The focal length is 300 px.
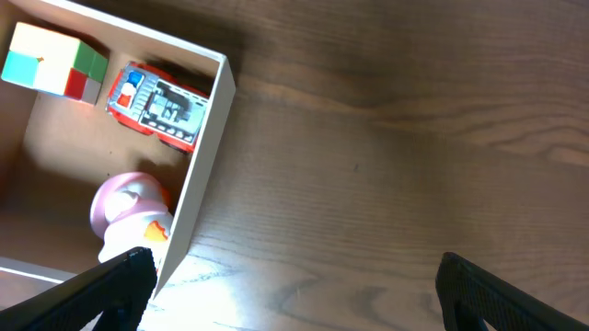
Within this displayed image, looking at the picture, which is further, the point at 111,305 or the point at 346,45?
the point at 346,45

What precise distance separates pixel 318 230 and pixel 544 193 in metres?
0.279

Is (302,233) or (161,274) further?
(302,233)

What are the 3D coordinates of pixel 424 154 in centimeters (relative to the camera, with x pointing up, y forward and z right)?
(1.1, 33.8, 15.1)

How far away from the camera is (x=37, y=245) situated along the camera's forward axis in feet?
0.961

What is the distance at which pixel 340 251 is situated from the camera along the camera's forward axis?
329mm

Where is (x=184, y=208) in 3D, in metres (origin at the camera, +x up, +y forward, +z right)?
(-0.033, 0.223, -0.080)

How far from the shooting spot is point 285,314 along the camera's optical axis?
0.324 metres

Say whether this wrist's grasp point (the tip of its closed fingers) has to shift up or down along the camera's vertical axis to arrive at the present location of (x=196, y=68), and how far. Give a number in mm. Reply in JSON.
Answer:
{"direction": "up", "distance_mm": 118}

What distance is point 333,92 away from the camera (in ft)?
1.068

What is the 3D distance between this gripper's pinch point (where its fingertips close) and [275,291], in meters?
0.250

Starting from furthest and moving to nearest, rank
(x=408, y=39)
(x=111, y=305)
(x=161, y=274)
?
(x=408, y=39)
(x=161, y=274)
(x=111, y=305)

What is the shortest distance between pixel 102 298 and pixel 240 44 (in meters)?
0.289

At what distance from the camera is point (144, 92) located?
0.764 ft

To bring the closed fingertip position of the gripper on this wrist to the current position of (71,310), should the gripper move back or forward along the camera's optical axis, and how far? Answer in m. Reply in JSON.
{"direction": "back", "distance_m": 0.033}

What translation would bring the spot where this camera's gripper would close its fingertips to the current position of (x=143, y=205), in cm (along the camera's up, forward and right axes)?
(0.3, 13.7, -11.6)

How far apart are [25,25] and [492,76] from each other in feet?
1.516

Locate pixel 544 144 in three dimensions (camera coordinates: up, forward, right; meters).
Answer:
(0.023, 0.355, 0.304)

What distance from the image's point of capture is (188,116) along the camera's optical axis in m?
0.231

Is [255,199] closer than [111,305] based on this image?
No

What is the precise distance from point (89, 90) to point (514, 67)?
462 millimetres

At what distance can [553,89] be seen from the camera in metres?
0.355

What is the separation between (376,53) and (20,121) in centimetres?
36.4

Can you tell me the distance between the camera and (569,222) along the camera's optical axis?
361mm

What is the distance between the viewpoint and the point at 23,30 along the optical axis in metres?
0.238

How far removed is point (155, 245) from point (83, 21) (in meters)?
0.177

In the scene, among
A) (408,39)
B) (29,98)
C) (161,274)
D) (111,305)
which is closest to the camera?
(111,305)
